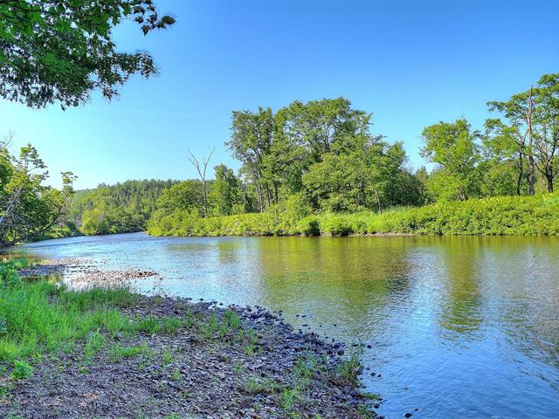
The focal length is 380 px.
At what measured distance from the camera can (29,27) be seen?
3402 millimetres

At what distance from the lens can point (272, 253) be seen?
1188 inches

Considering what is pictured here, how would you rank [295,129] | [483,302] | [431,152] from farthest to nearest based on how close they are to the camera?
[295,129] → [431,152] → [483,302]

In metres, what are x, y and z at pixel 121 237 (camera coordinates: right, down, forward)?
(-30.55, 5.50, 74.56)

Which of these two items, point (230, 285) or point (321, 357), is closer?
point (321, 357)

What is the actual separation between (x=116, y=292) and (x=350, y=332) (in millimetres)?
7370

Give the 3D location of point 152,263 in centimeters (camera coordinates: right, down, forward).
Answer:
(-885, 374, 2678)

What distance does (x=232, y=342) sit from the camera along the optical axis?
807cm

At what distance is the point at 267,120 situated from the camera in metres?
66.0

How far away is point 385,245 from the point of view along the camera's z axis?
31109 mm

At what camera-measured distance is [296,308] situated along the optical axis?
12.3 m

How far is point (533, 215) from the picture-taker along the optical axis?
33.1m

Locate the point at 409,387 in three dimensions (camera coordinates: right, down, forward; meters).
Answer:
(2.29, 3.14, 6.80)

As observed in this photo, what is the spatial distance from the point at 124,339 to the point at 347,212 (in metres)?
42.9

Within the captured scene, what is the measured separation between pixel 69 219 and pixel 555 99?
45.2 meters

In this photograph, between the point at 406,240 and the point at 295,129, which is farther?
the point at 295,129

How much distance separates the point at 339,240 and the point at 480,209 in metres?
13.4

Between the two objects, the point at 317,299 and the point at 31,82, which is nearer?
the point at 31,82

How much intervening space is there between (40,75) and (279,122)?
191ft

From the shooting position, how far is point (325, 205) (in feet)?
170

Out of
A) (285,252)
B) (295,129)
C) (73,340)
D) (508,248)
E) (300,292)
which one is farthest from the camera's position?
(295,129)

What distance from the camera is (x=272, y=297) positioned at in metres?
14.2

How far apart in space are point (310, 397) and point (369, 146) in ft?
162
